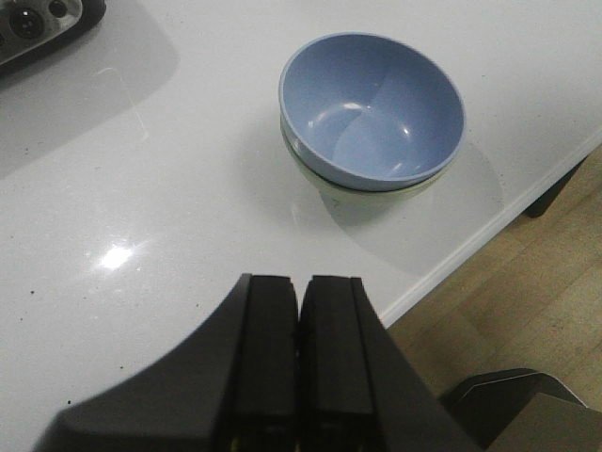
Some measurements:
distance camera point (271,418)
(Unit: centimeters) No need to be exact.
About 7 centimeters from the camera.
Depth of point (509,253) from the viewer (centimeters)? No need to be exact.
The depth is 118 centimeters.
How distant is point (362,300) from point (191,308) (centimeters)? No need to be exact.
It comes to 25 centimeters.
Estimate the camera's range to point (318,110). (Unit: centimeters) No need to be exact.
The depth is 37 centimeters.
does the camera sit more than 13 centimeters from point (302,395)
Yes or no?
no
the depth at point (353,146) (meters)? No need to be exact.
It's about 0.37 meters away.
